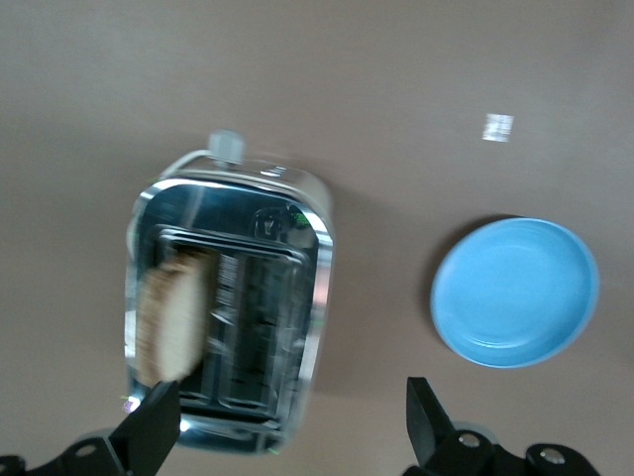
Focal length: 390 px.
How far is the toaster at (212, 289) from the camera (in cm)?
30.4
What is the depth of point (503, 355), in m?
0.500
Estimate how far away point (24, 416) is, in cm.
55.2
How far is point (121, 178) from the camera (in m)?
0.457
